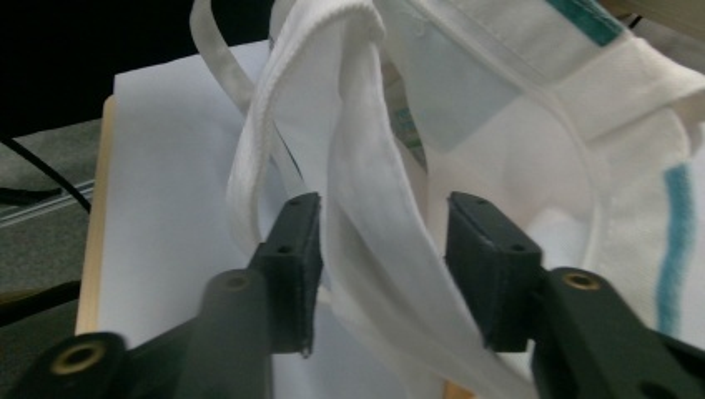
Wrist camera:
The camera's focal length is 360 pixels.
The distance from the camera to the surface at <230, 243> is 0.27m.
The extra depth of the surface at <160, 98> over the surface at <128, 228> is 0.11m.
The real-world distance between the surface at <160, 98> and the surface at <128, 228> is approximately 0.17m.
